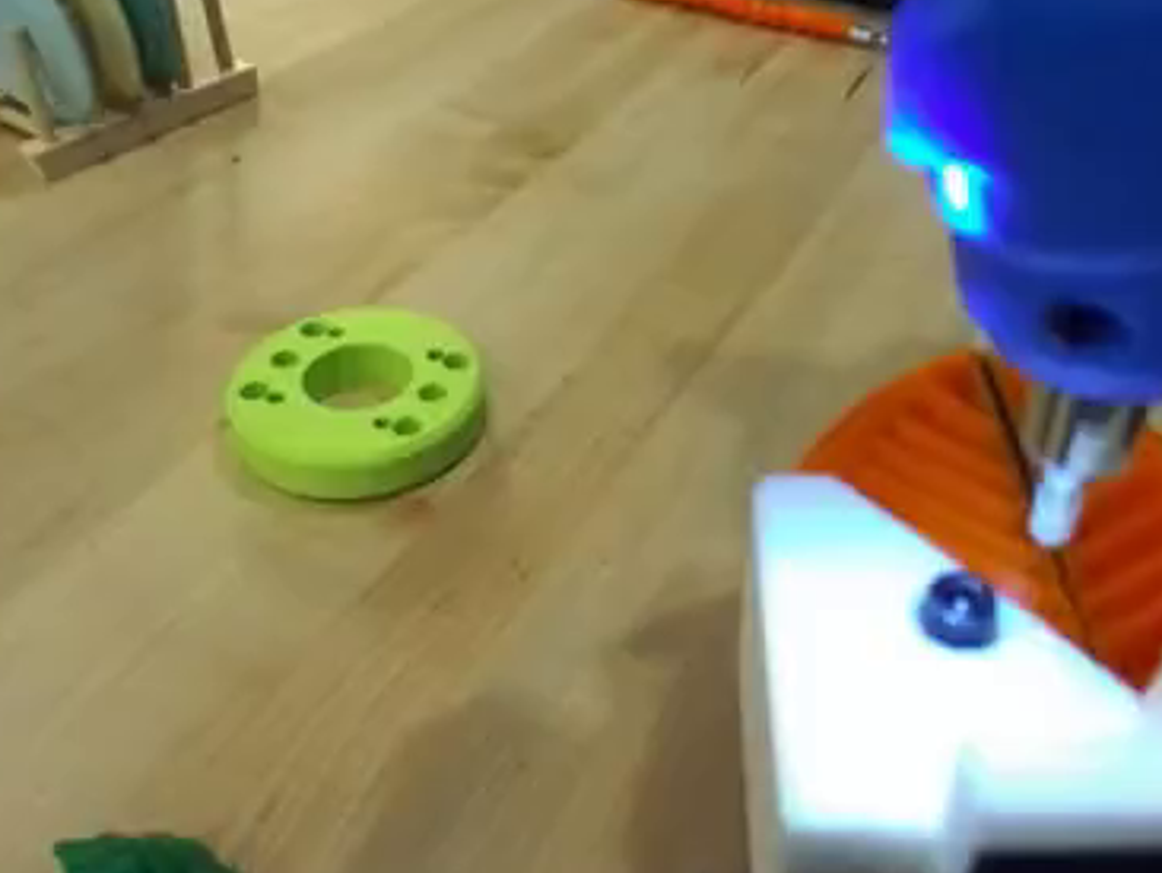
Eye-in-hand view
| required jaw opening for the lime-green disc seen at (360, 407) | 8.7 centimeters |
